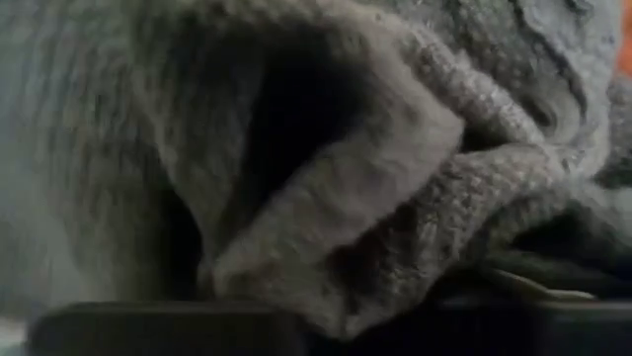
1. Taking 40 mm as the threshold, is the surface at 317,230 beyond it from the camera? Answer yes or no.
Yes.
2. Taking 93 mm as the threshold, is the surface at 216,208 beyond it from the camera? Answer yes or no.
No.
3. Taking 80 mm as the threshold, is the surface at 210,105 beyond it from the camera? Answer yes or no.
No.
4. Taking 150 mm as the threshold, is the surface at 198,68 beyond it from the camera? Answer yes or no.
No.
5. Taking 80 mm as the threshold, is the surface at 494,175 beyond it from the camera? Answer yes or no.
No.
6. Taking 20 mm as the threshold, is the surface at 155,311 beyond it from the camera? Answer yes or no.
Yes.
